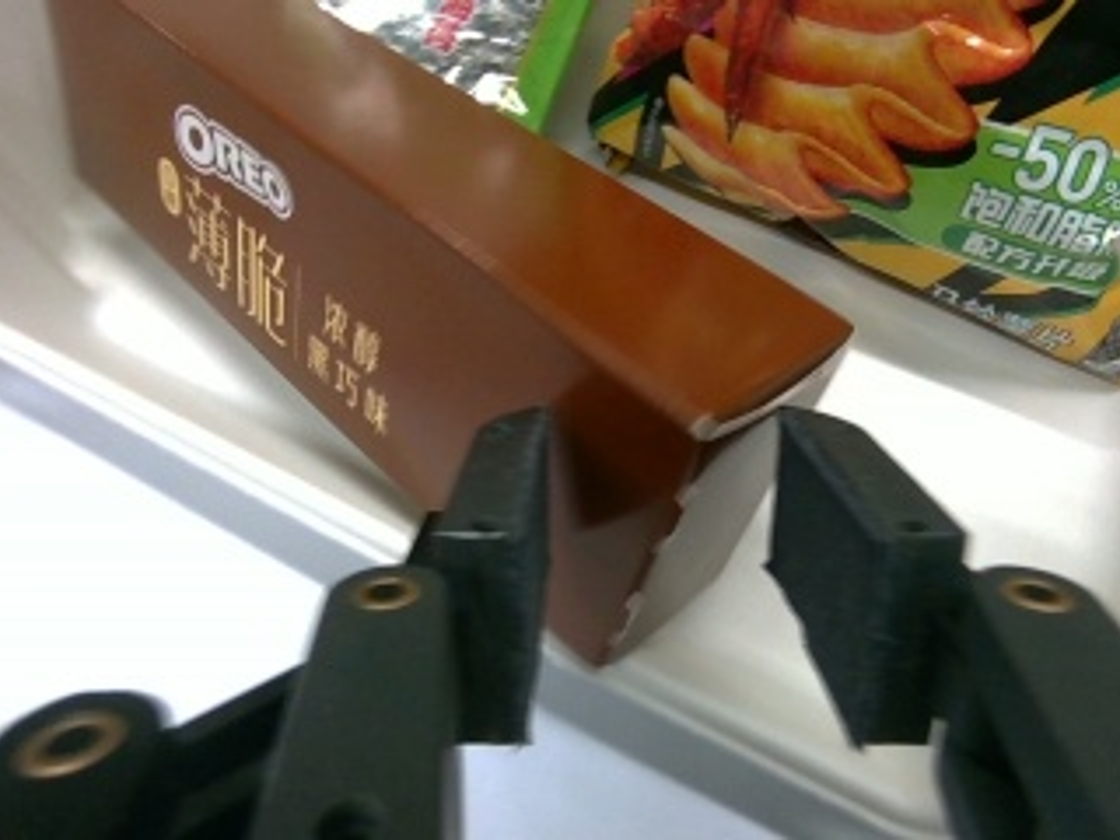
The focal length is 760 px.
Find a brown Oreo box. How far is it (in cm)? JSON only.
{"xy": [453, 278], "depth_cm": 10.0}
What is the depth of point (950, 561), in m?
0.071
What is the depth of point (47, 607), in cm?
15.3
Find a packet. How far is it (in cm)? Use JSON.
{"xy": [960, 131], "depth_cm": 15.1}
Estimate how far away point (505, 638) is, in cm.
7.3
